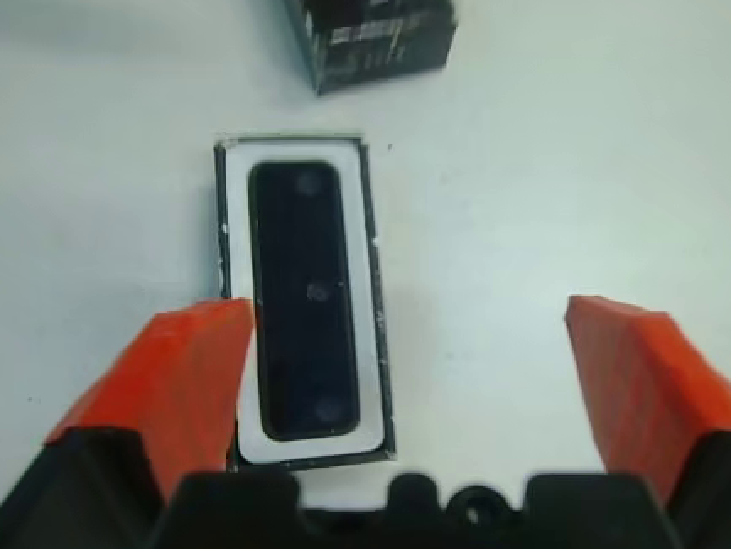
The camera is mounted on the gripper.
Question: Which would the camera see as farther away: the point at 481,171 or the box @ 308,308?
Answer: The point at 481,171 is more distant.

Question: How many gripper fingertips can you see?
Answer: Two fingertips

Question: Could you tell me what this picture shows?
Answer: A gripper with two orange-red fingertips is above a pale surface, with a white-faced rectangular object with a dark inset near its left finger and part of a dark box at the top.

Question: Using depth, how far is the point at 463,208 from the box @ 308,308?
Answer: approx 7.5 centimetres

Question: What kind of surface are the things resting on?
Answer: They are on a plain, whitish surface.

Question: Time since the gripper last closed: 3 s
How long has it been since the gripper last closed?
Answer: 3 seconds

